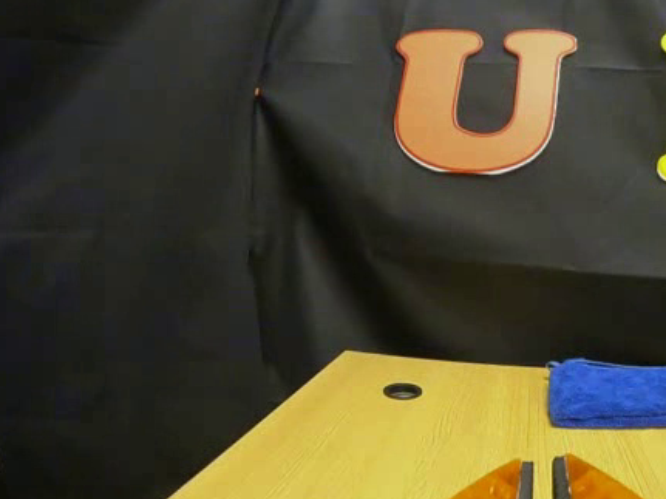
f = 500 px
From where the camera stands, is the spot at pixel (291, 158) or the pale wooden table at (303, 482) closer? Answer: the pale wooden table at (303, 482)
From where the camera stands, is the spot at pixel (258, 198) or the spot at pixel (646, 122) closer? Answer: the spot at pixel (646, 122)
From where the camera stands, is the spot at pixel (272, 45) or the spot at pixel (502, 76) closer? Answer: the spot at pixel (502, 76)
